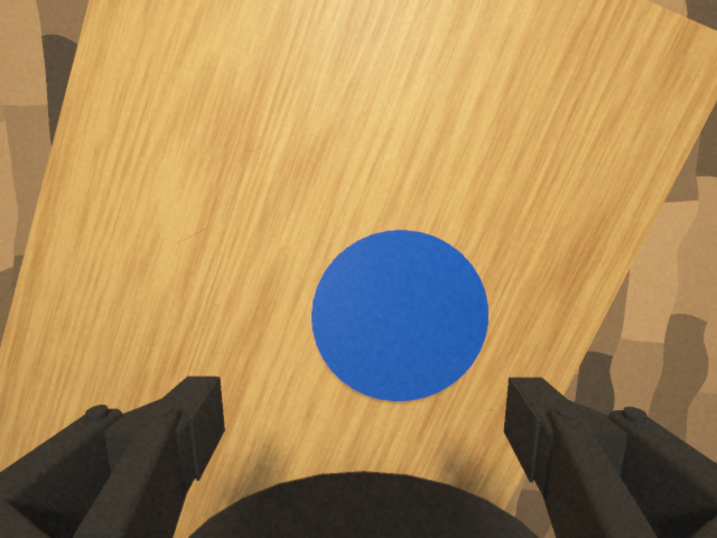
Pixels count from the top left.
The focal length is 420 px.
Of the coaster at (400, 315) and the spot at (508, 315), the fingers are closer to the coaster.
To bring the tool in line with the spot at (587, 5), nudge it right.
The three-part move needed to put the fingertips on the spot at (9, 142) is 19.3 centimetres left, 7.7 centimetres up and 12.9 centimetres forward.
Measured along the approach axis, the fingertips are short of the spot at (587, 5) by 13.1 centimetres.
